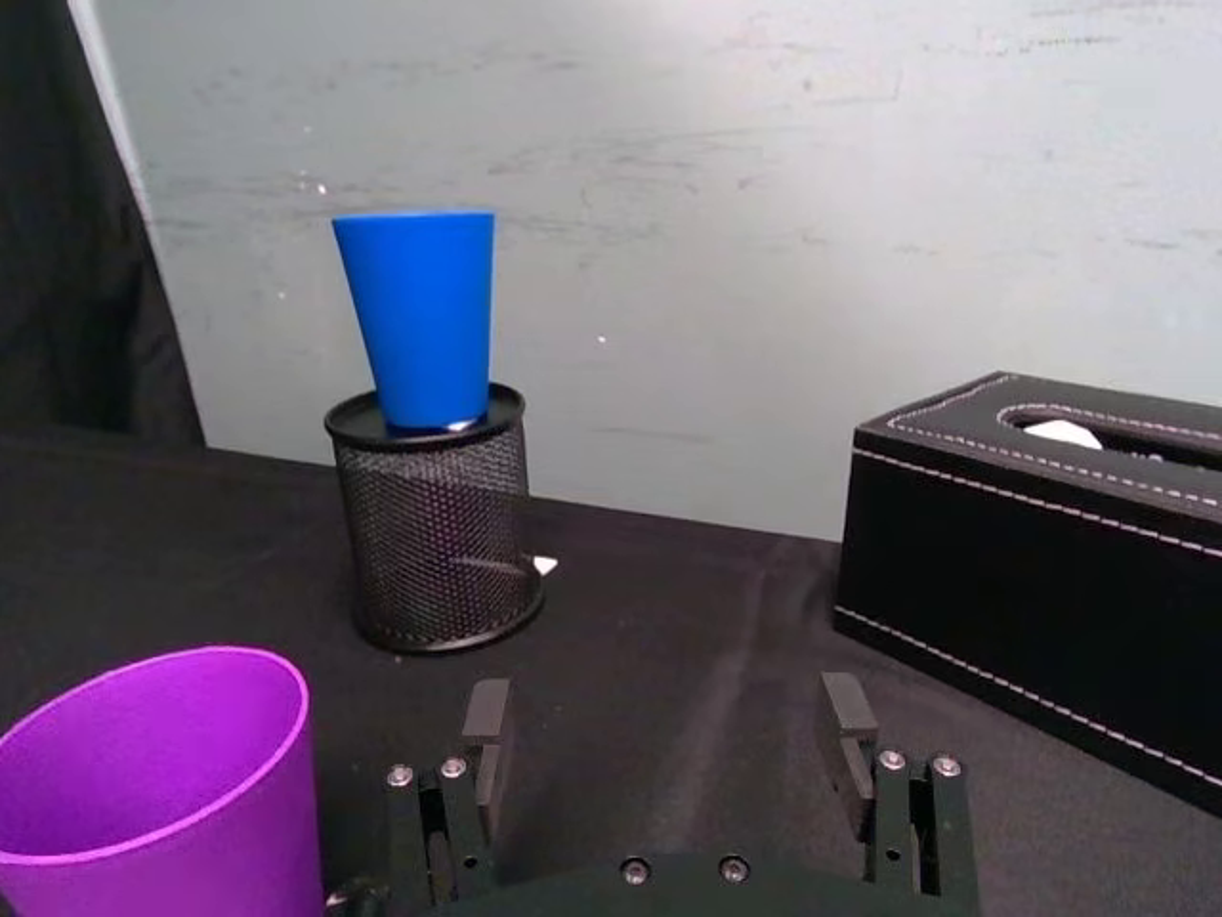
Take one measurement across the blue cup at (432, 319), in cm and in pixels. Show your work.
True size ≈ 5.0 cm
Edge pixels: (359, 319), (489, 319)
Size in pixels = 489 - 359 = 130 px
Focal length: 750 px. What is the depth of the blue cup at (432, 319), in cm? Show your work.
Distance from the camera = focal length * true size / size in pixels = 750 * 5.0 / 130 = 28.8 cm
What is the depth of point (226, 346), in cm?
94.2
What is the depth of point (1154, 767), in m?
0.243
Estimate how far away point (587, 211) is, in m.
0.681
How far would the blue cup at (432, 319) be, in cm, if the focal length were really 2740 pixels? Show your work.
Distance from the camera = focal length * true size / size in pixels = 2740 * 5.0 / 130 = 105.4 cm
